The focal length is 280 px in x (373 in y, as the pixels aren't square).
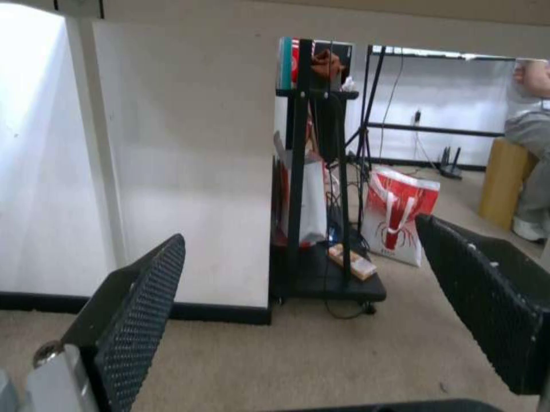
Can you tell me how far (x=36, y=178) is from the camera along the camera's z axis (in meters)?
0.787

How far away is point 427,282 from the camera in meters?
1.202

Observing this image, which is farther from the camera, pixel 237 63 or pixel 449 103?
pixel 449 103

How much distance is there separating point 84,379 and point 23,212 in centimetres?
101.8

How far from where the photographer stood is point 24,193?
0.796m

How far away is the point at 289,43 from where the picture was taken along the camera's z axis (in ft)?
2.980

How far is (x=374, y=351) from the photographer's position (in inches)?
34.19

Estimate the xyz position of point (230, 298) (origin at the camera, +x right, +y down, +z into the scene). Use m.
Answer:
(-0.142, 0.214, 0.903)

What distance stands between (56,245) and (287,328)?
0.746 m

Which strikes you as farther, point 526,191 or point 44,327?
point 526,191

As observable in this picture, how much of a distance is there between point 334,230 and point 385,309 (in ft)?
1.192

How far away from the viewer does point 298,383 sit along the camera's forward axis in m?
0.763

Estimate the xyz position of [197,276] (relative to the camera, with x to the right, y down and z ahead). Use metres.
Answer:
(-0.239, 0.156, 0.877)

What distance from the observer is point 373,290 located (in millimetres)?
989

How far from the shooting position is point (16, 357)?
76.8 centimetres

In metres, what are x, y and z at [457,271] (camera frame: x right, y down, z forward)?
(0.062, 0.016, 0.093)

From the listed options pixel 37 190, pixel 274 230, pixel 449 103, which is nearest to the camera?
pixel 37 190

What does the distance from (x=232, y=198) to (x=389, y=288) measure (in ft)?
2.390

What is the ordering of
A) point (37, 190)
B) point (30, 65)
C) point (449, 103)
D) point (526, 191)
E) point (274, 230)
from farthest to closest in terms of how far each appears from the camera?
point (449, 103) → point (526, 191) → point (274, 230) → point (37, 190) → point (30, 65)

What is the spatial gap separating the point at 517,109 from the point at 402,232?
1126 millimetres

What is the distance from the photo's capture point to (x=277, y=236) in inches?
46.01

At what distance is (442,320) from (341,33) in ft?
2.820

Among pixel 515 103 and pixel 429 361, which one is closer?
pixel 429 361
